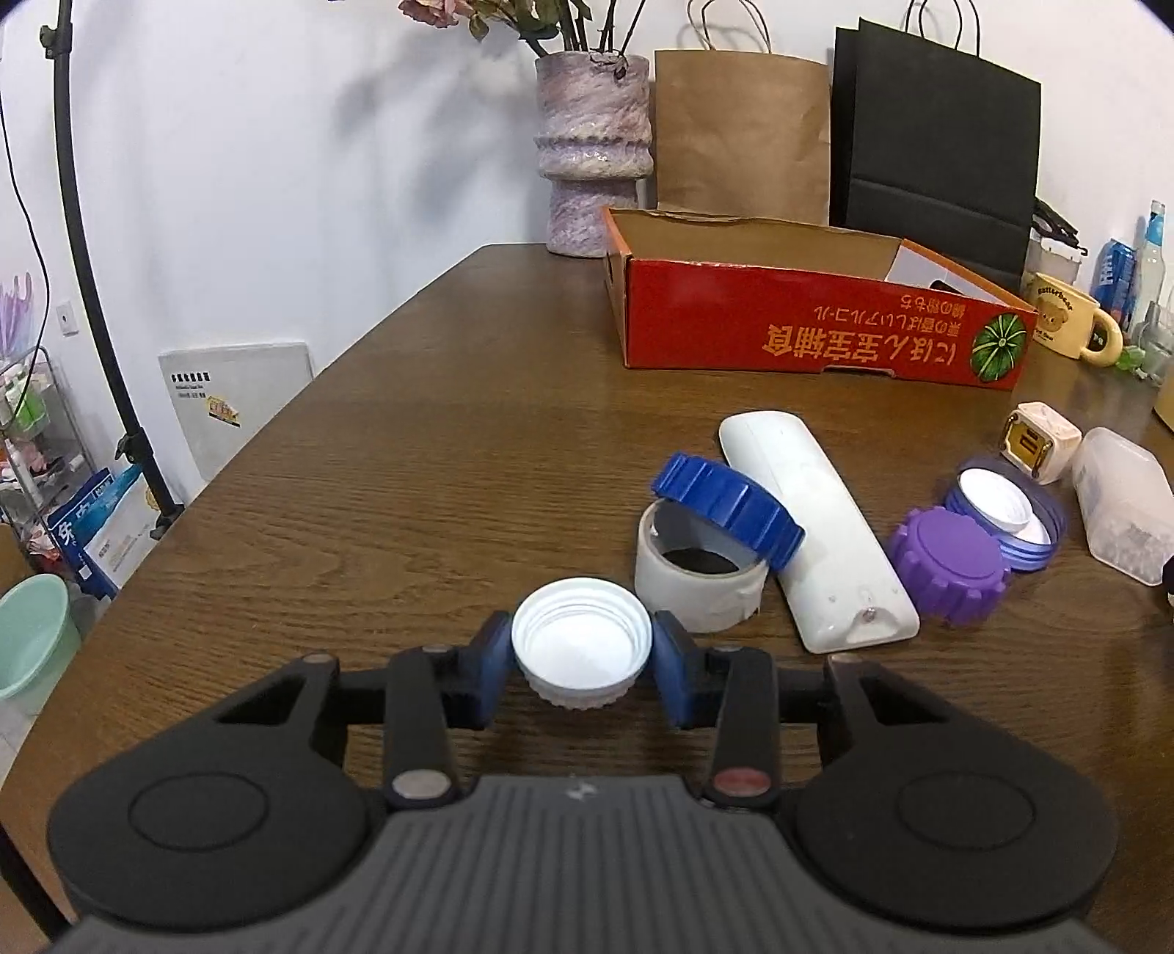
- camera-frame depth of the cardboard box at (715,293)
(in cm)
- Roughly 29.7 centimetres.
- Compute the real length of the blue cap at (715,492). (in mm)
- Estimated 50 millimetres.
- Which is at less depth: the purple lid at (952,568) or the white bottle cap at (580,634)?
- Should be the white bottle cap.
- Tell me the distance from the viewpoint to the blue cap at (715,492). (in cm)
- The blue cap at (715,492) sits about 16.2 centimetres away.
